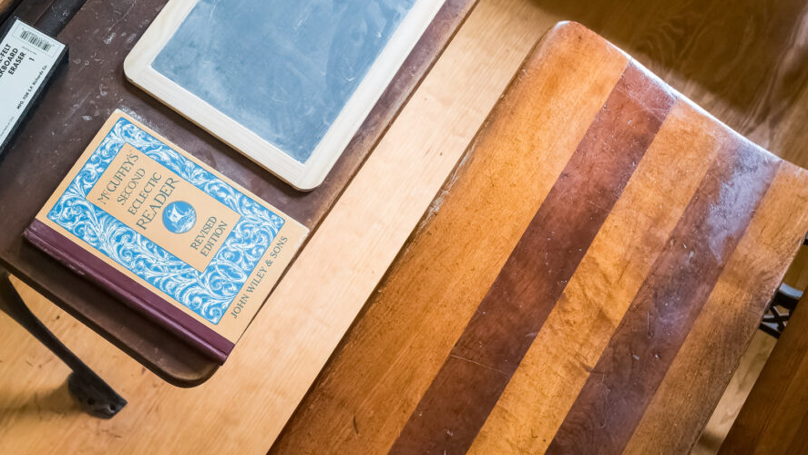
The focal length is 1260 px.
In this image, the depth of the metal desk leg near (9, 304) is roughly 46.2 inches.
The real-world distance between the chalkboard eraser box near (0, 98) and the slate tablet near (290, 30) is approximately 9.5 inches.
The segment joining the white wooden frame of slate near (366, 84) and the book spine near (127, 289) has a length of 10.1 inches.
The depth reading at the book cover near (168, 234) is 39.1 inches.
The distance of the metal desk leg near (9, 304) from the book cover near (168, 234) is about 10.4 inches.
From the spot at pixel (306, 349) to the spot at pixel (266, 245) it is 19.8 inches.
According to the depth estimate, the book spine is 38.5 inches from the camera.
